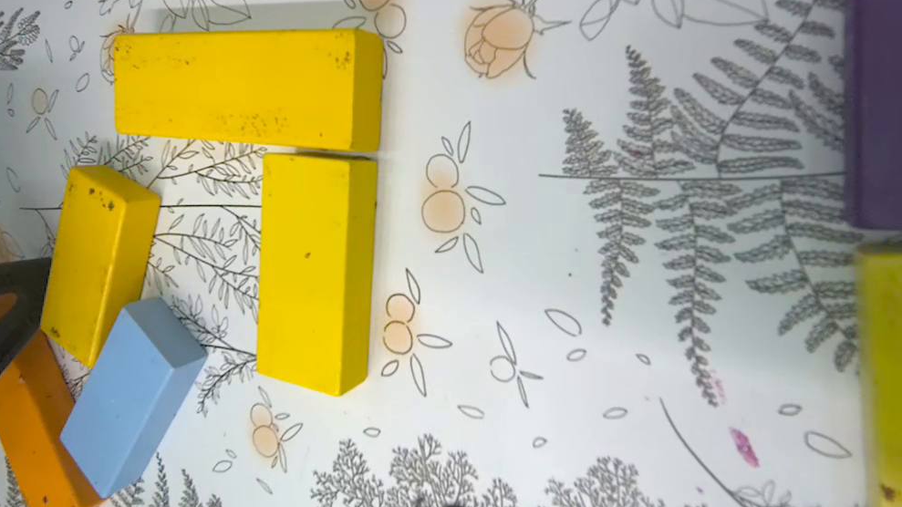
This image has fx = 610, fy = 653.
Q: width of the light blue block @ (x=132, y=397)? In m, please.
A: 0.032
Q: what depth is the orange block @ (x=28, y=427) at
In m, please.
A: 0.227
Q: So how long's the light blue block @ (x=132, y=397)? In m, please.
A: 0.062
